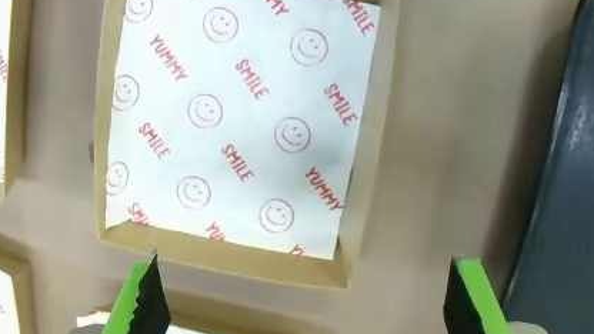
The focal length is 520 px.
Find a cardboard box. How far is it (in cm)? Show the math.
Pixel: (184, 249)
Edge pixels: (97, 95), (382, 134)
Apparent span = √((382 − 97)² + (134 − 95)²) = 288 px
Physical span ≈ 14.7 cm
Depth = focal length × physical span ÷ apparent span = 520 × 14.7 ÷ 288 = 26.5 cm
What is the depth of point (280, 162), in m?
0.260
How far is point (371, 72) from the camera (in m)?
0.244
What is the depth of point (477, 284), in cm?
13.6
